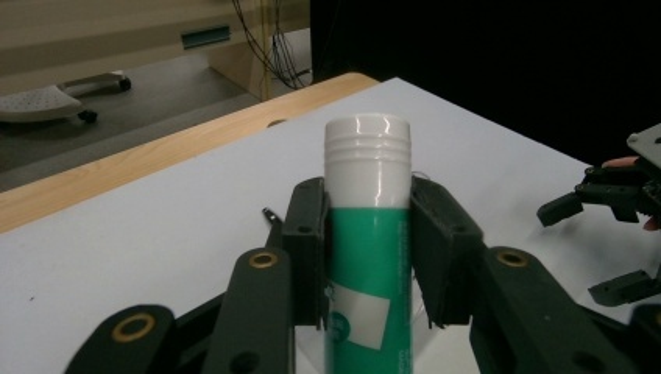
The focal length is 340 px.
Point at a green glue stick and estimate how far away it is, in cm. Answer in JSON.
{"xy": [368, 136], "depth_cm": 8.0}
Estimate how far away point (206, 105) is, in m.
1.67
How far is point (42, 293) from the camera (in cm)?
27.4
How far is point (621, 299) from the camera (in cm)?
25.9
